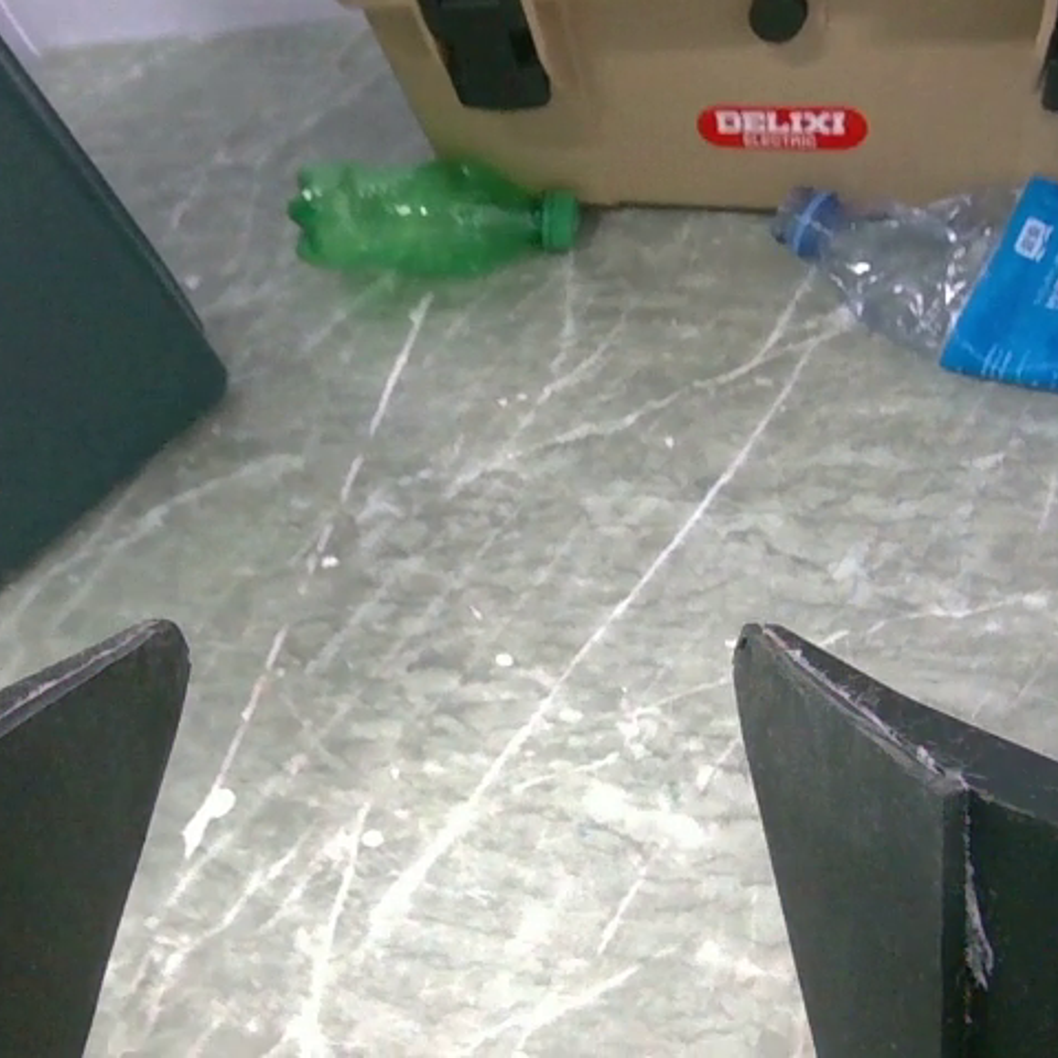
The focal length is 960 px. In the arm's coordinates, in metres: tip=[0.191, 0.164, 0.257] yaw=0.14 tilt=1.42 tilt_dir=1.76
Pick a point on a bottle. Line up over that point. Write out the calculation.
Bottle: at (435, 219)
Going straight down, the gripper lands at: (691, 912)
Offset right in the picture ≈ -0.098 m
Offset up in the picture ≈ 0.355 m
Picture right, in the arm's axes = (cos(yaw), sin(yaw)) = (cos(0.14), sin(0.14)) = (0.990, 0.140)
Picture up, in the arm's axes = (-sin(yaw), cos(yaw)) = (-0.140, 0.990)
Move = offset right × picture right + offset up × picture up = -0.098 × (0.990, 0.140) + 0.355 × (-0.140, 0.990) = (-0.147, 0.338) m
New position = tip + move = (0.191, 0.164) + (-0.147, 0.338) = (0.044, 0.502) m
Distance to move = √((-0.147)² + 0.338²) = 0.369 m
Lined up before moving (within 0.02 m)? 0.369 ≥ 0.02, so no
